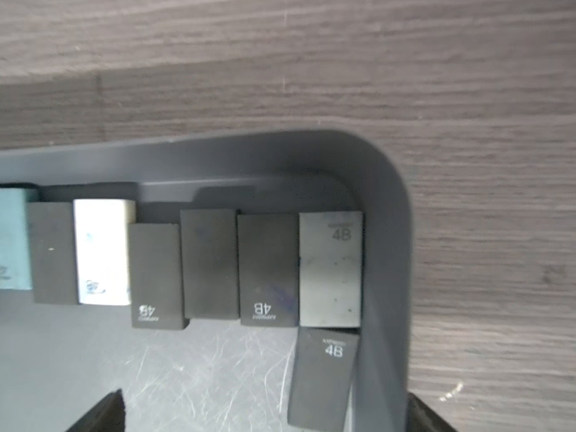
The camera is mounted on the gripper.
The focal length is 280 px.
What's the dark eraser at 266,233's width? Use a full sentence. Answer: The dark eraser at 266,233 is roughly 24 mm across.
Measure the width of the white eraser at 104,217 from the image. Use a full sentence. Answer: From the image, the width of the white eraser at 104,217 is estimated at 25 mm.
